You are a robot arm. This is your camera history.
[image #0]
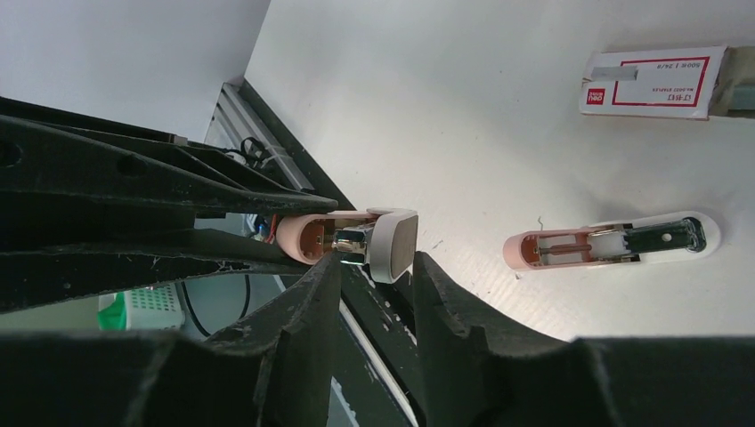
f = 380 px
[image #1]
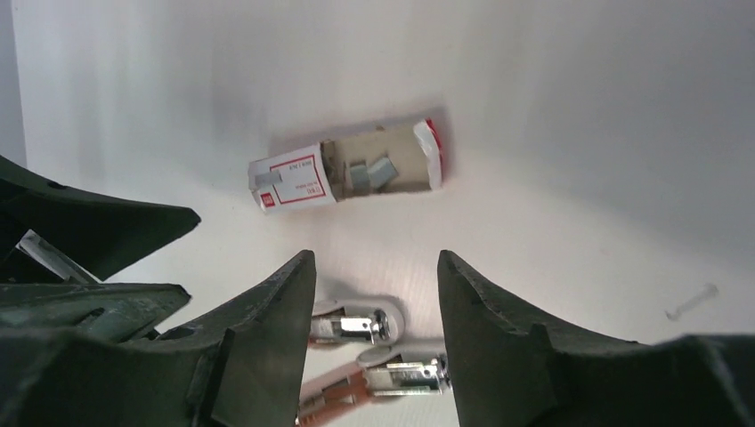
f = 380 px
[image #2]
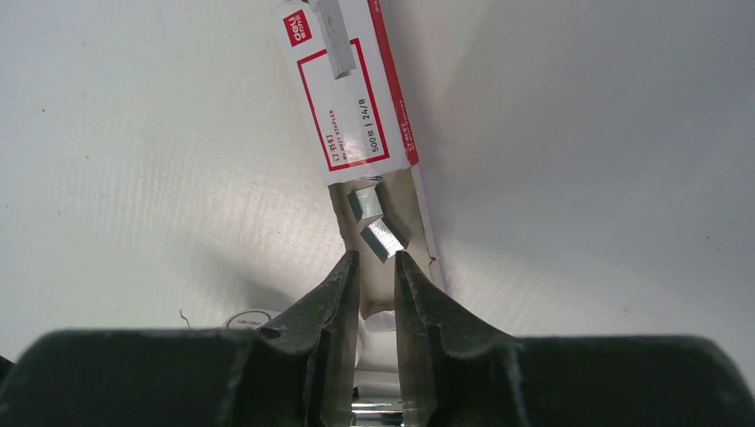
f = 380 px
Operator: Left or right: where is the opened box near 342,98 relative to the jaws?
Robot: left
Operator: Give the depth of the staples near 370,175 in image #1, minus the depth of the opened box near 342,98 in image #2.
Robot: 8.8 cm
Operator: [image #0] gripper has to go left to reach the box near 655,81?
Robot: no
